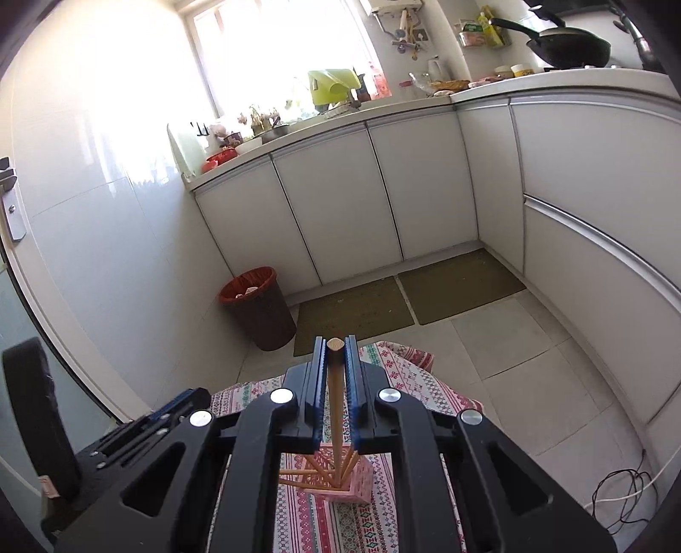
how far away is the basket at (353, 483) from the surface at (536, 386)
62.6 centimetres
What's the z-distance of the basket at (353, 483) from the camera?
24.9 centimetres
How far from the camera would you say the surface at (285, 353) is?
105.4 centimetres
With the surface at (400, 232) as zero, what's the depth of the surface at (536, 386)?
-59.4 centimetres
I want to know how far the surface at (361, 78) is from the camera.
119.6 centimetres
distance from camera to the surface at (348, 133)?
91.7 centimetres
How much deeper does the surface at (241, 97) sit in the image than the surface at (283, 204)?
25.5 centimetres
